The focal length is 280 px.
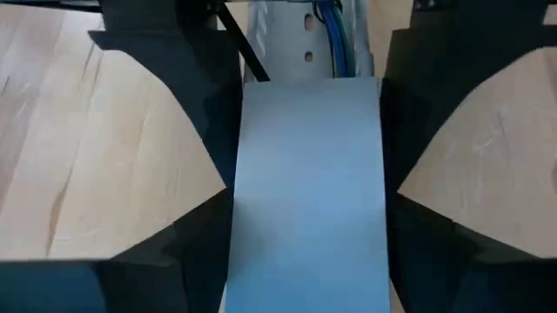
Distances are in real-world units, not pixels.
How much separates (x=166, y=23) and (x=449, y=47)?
70 mm

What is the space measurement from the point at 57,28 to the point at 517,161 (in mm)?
291

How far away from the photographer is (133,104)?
6.69 inches

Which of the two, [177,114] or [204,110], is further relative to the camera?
[177,114]

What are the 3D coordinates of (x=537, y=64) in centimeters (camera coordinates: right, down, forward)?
(12.5, -4.4, 13.4)

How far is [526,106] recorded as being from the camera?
12.9cm

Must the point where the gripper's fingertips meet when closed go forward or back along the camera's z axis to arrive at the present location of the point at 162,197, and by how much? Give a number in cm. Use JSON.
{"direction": "forward", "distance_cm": 3.9}

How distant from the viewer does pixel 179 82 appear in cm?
8.5

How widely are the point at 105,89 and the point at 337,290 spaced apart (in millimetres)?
177

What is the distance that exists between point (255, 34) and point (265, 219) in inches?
3.09

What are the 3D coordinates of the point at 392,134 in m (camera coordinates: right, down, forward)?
(0.038, -0.008, 0.093)

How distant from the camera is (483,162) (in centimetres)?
12.6

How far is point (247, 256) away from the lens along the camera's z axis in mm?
85

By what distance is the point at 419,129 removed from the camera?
8.5cm

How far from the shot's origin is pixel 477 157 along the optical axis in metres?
0.127

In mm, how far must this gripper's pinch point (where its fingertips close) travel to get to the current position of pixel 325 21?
77

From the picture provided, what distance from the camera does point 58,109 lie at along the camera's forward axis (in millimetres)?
180

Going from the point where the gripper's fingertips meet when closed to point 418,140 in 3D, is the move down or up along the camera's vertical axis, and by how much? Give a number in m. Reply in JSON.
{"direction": "up", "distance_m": 0.024}

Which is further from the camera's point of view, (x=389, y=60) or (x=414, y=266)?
(x=389, y=60)

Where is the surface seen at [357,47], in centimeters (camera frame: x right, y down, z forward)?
(3.2, -4.4, 11.2)

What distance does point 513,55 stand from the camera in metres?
0.067

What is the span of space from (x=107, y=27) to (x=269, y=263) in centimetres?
7.8

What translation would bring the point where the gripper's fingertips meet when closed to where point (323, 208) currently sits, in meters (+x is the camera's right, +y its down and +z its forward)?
(0.004, -0.003, -0.022)

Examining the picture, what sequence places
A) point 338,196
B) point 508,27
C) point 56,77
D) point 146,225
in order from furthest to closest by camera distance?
point 56,77
point 146,225
point 338,196
point 508,27

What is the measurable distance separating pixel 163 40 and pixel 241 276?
69mm

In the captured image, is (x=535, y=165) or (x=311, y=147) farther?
(x=535, y=165)

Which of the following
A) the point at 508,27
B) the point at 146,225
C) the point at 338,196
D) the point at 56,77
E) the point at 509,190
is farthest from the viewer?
the point at 56,77
